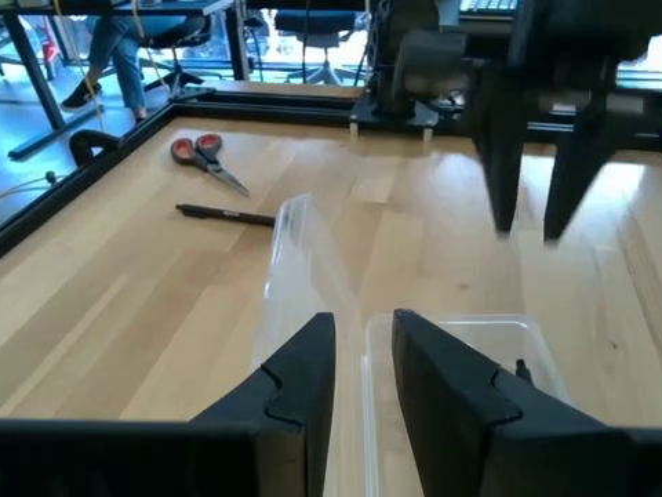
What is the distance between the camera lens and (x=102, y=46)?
271.8cm

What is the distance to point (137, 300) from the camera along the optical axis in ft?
1.36

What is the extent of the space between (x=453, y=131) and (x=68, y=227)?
0.54 m

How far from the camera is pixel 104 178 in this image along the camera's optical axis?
0.60 meters

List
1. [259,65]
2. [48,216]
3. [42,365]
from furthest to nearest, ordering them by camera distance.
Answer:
[259,65], [48,216], [42,365]

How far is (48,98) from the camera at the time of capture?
3.13 meters

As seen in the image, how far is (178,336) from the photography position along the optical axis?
0.38 meters

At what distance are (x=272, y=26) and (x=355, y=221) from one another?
10.159ft

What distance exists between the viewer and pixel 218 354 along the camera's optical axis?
365 mm

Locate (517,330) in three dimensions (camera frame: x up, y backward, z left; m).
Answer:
(-0.069, -0.378, -0.155)

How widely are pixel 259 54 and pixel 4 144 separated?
6.500ft

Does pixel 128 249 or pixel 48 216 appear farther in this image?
pixel 48 216

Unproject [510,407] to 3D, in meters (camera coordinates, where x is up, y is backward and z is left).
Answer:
(-0.022, -0.061, -0.024)

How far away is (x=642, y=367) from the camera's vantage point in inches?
13.67

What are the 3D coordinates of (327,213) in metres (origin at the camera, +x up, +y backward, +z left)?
(0.041, -0.521, 0.005)

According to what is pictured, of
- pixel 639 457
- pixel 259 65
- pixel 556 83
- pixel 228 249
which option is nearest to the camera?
pixel 639 457

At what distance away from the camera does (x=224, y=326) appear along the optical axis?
1.273 feet

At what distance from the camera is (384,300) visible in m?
0.41

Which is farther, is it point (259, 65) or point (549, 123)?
point (259, 65)

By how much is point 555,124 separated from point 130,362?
2.029 feet

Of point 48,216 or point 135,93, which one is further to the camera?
point 135,93

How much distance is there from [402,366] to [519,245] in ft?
1.37

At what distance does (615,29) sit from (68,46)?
490.9cm
